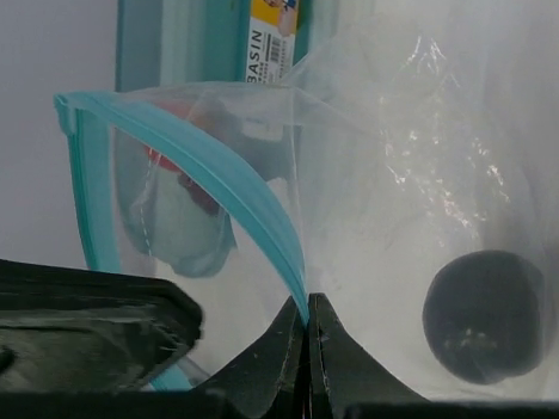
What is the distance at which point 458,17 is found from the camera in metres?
0.284

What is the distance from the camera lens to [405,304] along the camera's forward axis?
30.6cm

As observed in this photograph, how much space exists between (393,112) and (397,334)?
6.00 inches

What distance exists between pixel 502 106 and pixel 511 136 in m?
0.019

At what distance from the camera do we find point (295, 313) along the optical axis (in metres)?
0.121

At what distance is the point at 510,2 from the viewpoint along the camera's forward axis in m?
0.256

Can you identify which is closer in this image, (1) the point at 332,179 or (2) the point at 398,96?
(2) the point at 398,96

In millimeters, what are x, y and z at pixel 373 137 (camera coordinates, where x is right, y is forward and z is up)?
(67, 332, 51)

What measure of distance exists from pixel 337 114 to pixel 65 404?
0.336 m

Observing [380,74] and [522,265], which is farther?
[380,74]

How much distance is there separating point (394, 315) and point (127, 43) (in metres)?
0.403

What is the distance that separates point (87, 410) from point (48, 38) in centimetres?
69.9

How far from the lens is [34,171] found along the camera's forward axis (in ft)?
2.101

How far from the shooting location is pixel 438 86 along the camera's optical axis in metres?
0.294

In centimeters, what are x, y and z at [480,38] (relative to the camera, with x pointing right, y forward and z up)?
(11.8, 27.1, 10.0)

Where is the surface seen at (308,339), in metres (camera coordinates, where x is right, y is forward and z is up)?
(0.007, 0.104, -0.029)

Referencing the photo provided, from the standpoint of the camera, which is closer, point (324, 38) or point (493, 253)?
point (493, 253)

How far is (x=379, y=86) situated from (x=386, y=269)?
0.129m

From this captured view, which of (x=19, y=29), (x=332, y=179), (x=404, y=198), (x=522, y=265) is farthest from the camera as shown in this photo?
(x=19, y=29)

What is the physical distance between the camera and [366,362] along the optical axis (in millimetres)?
89

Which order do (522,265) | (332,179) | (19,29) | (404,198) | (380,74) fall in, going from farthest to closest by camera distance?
1. (19,29)
2. (332,179)
3. (380,74)
4. (404,198)
5. (522,265)

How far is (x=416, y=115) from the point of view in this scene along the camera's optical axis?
1.006 feet

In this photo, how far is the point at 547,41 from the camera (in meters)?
0.239
